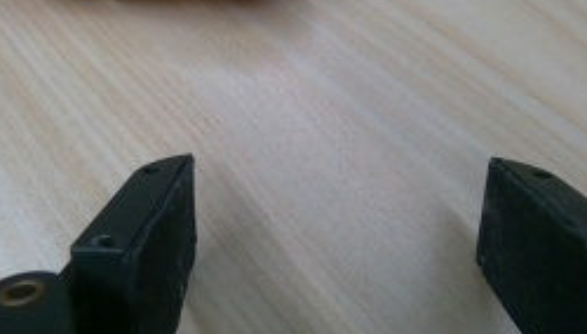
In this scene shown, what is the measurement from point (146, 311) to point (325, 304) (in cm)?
4.9

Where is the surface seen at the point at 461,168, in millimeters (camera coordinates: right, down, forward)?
(39, 0, 120)

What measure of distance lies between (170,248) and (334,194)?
49 mm

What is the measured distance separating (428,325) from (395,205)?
0.026 meters

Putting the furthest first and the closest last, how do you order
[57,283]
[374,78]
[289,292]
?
1. [374,78]
2. [289,292]
3. [57,283]

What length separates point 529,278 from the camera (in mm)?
78

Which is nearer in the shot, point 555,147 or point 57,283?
point 57,283

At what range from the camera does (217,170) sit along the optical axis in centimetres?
11.9

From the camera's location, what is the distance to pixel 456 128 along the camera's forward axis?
0.124m

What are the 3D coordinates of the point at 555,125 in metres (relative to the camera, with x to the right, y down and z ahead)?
(0.064, -0.010, 0.124)

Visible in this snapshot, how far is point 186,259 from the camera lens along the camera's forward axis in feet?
0.301

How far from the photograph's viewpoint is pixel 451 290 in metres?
0.108

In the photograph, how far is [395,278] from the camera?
10.9 cm

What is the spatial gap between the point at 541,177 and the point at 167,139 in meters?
0.081

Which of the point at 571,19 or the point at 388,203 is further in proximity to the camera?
the point at 571,19

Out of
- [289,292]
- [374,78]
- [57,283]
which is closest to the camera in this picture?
[57,283]

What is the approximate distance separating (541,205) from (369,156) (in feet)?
0.164

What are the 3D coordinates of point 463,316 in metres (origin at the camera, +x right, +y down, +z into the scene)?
(0.035, 0.031, 0.106)

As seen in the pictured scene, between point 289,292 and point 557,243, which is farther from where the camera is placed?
point 289,292

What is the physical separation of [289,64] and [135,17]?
44mm

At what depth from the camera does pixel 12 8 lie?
137 mm

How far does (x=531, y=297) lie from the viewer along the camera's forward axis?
0.077 metres

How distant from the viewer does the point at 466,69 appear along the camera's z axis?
0.130m
